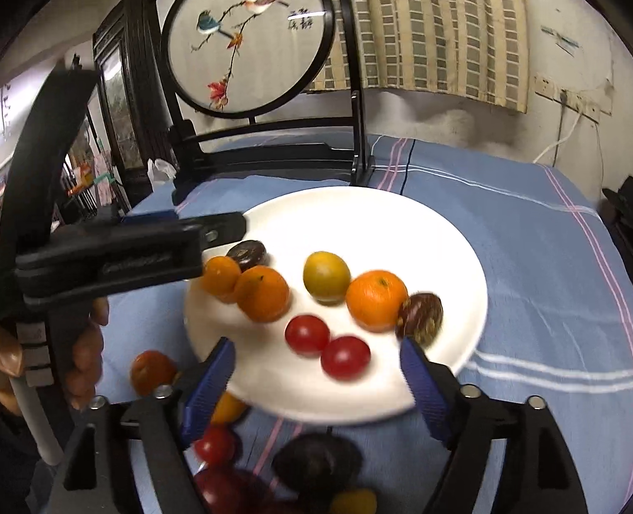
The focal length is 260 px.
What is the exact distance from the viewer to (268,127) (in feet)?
1.15

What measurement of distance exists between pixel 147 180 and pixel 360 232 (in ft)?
5.25

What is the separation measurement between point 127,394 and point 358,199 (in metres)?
0.32

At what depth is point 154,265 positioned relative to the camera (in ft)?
0.27

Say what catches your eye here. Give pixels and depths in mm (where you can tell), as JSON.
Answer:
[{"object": "round embroidered screen", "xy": [250, 52]}, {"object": "white plate", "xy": [358, 214], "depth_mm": 283}, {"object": "yellow-green citrus", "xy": [326, 276], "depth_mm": 196}]

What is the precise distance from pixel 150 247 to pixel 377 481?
170mm

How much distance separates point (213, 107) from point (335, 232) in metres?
0.30

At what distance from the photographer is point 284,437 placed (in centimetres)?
13.5

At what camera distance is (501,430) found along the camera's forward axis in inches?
1.91

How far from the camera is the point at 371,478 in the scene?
0.352 feet

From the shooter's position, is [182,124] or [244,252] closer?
[244,252]

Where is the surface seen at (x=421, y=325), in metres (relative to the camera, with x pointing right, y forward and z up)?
(0.068, 0.151, -0.043)

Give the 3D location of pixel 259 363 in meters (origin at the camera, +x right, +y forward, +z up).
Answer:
(-0.041, 0.171, -0.077)

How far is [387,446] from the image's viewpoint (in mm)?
122

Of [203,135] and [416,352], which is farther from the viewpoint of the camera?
[203,135]

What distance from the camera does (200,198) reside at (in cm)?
41.2

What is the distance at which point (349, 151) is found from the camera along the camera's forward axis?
1.132 feet

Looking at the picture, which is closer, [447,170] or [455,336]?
[455,336]
